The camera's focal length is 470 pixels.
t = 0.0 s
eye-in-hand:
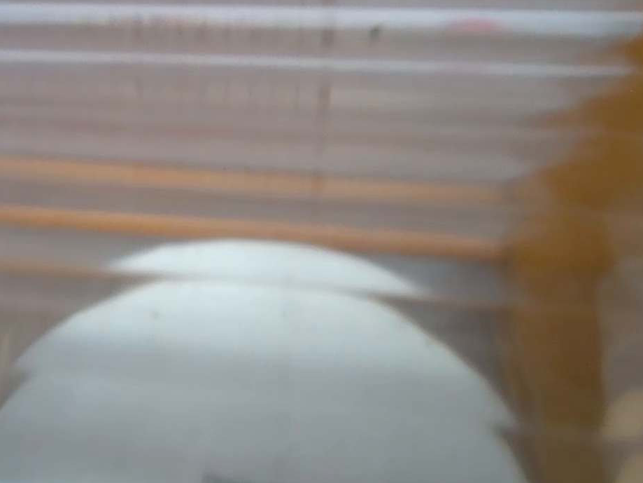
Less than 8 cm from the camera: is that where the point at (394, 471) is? no
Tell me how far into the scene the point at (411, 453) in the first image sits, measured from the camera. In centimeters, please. Maybe 15.3 cm.
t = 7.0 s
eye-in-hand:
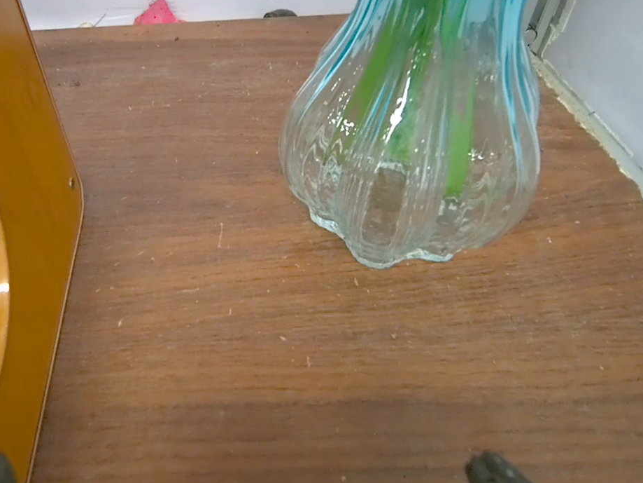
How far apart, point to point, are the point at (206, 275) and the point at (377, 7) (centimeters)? roughly 12.9 cm
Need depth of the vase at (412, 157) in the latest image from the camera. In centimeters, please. It's roughly 20.0 cm from the lens.
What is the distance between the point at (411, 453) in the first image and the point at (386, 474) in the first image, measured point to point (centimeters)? Estimated: 1.1 cm.
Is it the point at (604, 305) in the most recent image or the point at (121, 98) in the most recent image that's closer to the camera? The point at (604, 305) in the most recent image is closest.
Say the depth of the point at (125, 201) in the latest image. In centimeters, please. I'd say 24.3 cm.
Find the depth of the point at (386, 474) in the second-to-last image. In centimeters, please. It's 14.7 cm away.
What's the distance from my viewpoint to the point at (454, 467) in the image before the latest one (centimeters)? Roughly 15.2 cm from the viewpoint.
